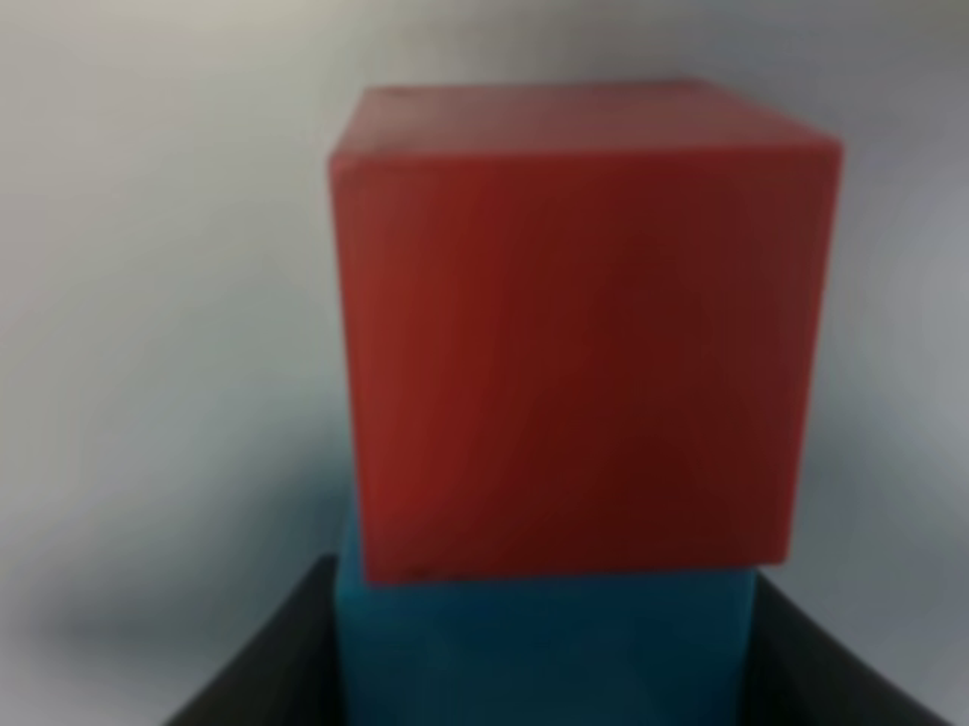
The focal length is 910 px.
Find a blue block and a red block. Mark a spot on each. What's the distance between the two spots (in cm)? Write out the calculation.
Blue block: at (545, 637), depth: about 9.5 cm
Red block: at (576, 324), depth: about 7.8 cm
Gap across the image: about 3.2 cm
Depth gap = 9.5 - 7.8 = 1.7 cm
Distance = sqrt(gap across the image^2 + depth gap^2) = sqrt(3.2^2 + 1.7^2) = 3.6 cm
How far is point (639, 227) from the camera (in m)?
0.075
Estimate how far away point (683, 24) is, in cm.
11.1
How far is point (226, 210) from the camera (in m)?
0.114
